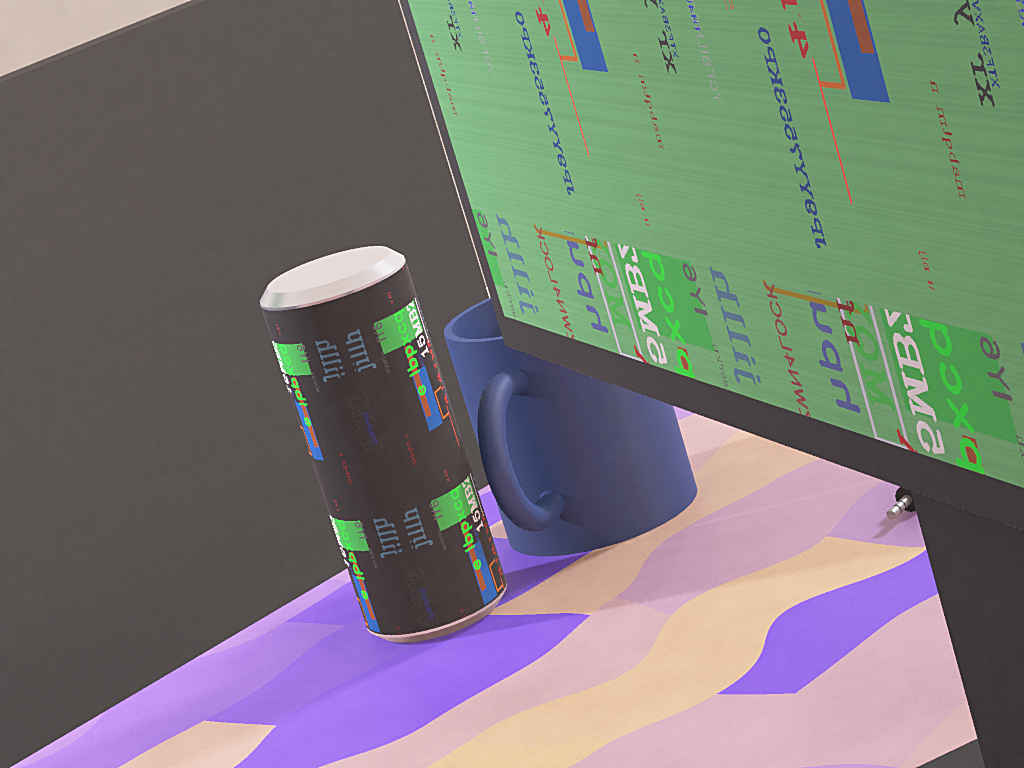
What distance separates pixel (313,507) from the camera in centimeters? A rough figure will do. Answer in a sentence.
In this image, the depth of pixel (313,507) is roughly 149 cm.
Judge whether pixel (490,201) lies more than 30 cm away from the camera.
yes
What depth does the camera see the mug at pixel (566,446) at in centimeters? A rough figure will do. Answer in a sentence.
The mug at pixel (566,446) is at a depth of 102 cm.
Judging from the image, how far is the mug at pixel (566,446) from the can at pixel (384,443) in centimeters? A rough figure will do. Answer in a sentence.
In the real scene, the mug at pixel (566,446) and the can at pixel (384,443) are separated by 8 cm, point to point.
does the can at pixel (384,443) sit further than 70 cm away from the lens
yes
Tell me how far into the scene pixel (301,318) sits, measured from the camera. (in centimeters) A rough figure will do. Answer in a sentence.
As far as I can tell, pixel (301,318) is 96 cm from the camera.
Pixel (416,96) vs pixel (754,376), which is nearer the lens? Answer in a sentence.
Pixel (416,96) and pixel (754,376) differ in depth, and the closer of them is pixel (754,376).
